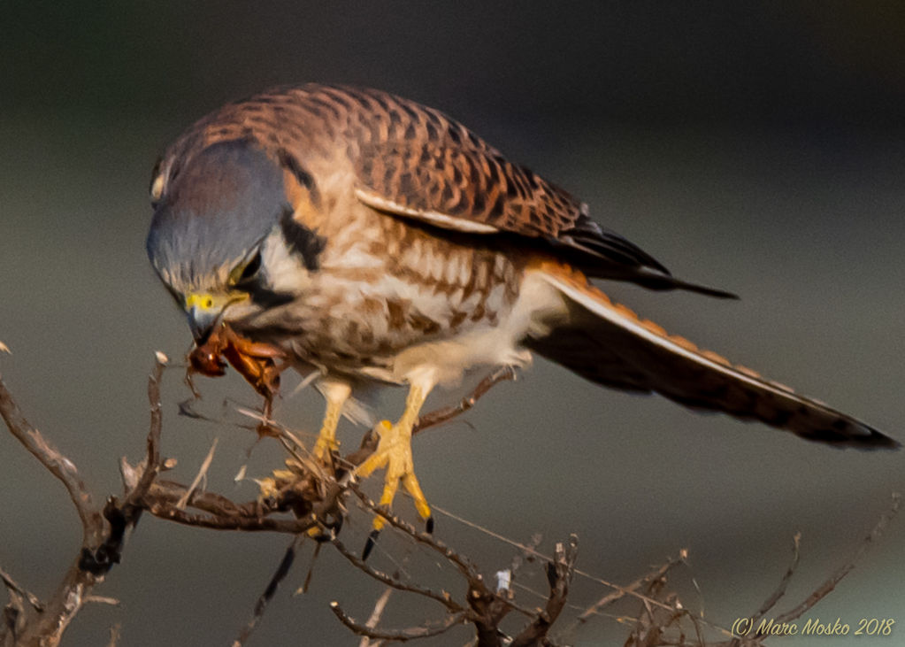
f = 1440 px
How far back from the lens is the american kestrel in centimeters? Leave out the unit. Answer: 41.3
